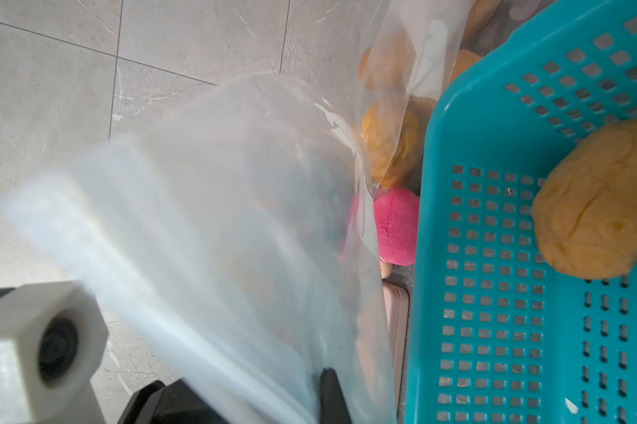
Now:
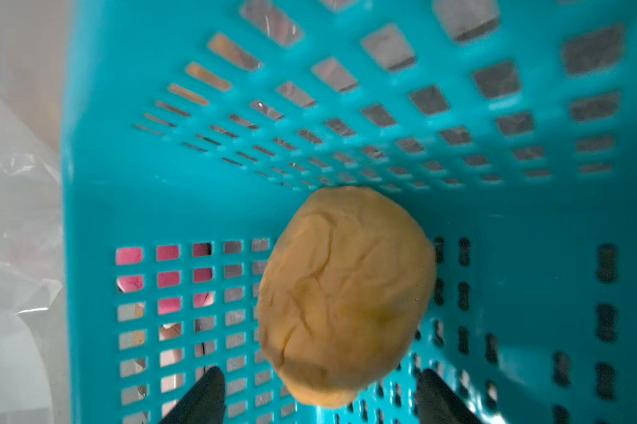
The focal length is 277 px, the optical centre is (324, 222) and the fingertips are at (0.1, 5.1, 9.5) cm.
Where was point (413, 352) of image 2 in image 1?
out of view
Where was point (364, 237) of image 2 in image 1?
out of view
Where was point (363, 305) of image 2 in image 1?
out of view
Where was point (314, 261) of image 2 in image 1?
[619, 152]
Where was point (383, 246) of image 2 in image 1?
out of view
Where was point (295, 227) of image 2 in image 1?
[587, 145]
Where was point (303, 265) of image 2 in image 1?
[608, 157]
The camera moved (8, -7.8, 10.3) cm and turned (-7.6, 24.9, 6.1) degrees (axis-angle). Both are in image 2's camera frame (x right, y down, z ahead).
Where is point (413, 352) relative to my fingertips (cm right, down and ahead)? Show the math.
Match in image 1: out of view, so can't triangulate
Estimated depth: about 11.5 cm
Right of the camera: about 3.7 cm
Down from the camera: about 5.1 cm
From the fingertips = (right, down, depth) - fingertips = (3.7, 5.1, 11.5) - (0.1, 5.1, 9.5) = (3.6, 0.0, 2.0) cm
Between the fingers? no
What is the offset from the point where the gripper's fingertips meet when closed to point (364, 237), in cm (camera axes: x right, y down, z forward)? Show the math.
Match in image 1: out of view, so can't triangulate
Estimated depth: about 8.8 cm
Right of the camera = (x - centre x) * depth / focal length = (364 - 324) * 8.8 / 277 = 1.3 cm
Down from the camera = (y - centre y) * depth / focal length = (237 - 222) * 8.8 / 277 = 0.5 cm
From the fingertips = (right, down, depth) - fingertips = (1.3, 0.5, 8.8) - (0.1, 5.1, 9.5) = (1.2, -4.6, -0.7) cm
Between the fingers? no
